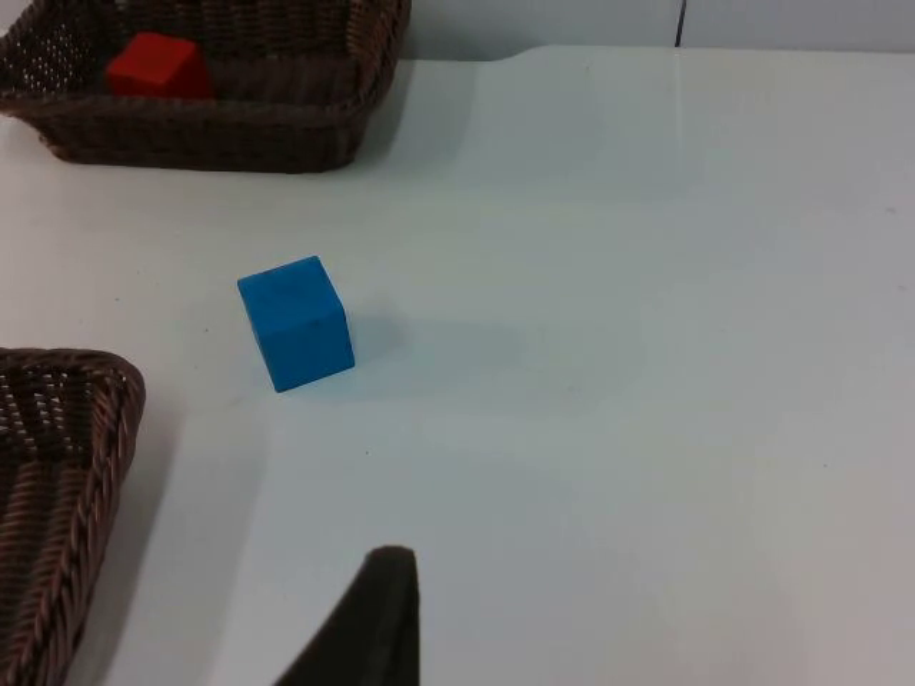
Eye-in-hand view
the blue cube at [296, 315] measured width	4.8 cm
